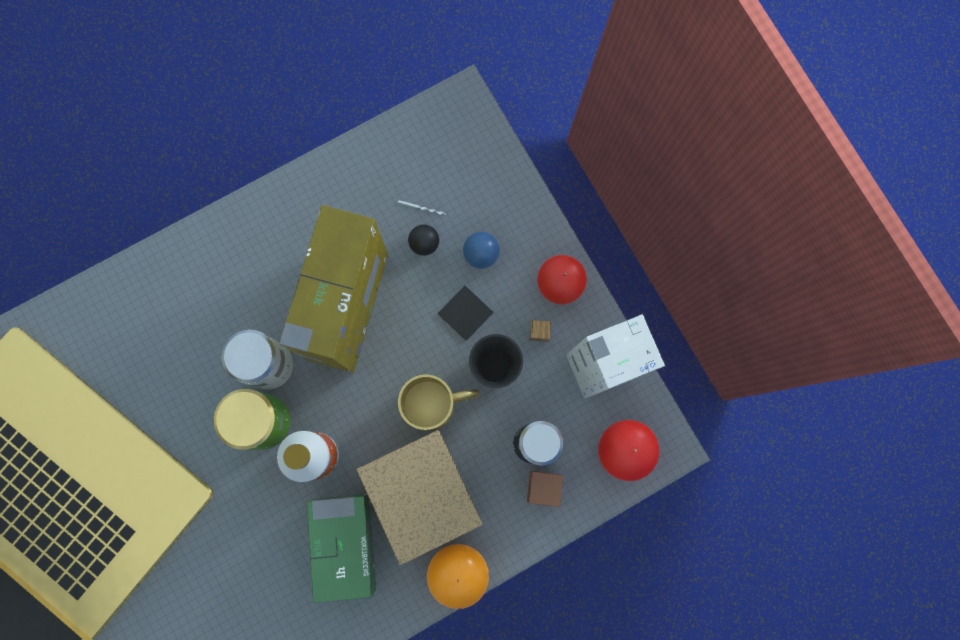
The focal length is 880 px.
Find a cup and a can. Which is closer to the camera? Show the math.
Cup: pixel (496, 361), depth ≈ 120.0 cm
Can: pixel (538, 443), depth ≈ 105.6 cm
Depths: 105.6 < 120.0
Closer: can
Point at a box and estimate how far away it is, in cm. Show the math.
Location: (419, 497)
Edges: (397, 450), (441, 544)
Size in pixels = √((441 − 397)² + (544 − 450)²) = 104 px
Physical size ≈ 12.8 cm
Distance from the camera = focal length × physical size ÷ size in pixels = 880 × 12.8 ÷ 104 = 108.3 cm
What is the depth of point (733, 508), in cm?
186.4
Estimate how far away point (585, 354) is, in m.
1.061
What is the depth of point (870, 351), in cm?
118.0
